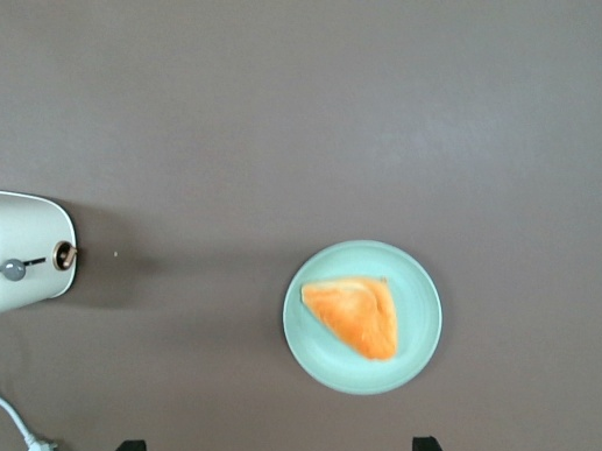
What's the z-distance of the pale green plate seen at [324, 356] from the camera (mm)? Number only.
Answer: 595
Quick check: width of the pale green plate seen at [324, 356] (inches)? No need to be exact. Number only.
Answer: 8
